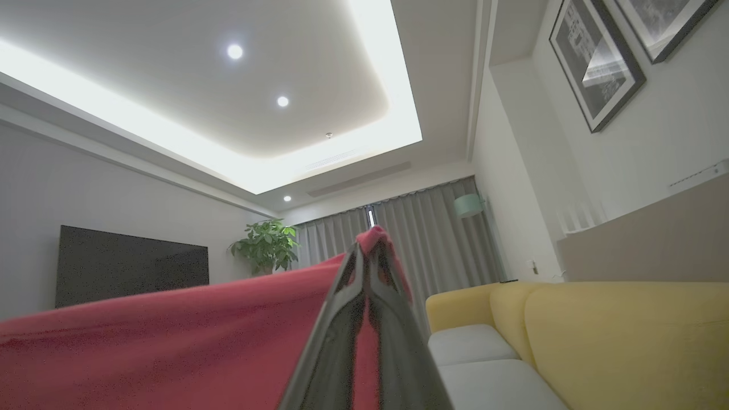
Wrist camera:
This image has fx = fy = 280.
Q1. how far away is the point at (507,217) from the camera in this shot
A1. 2.5 metres.

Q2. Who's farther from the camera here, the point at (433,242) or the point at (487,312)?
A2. The point at (433,242).

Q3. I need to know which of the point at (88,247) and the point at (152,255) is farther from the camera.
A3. The point at (152,255).

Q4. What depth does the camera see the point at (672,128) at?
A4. 0.9 metres.

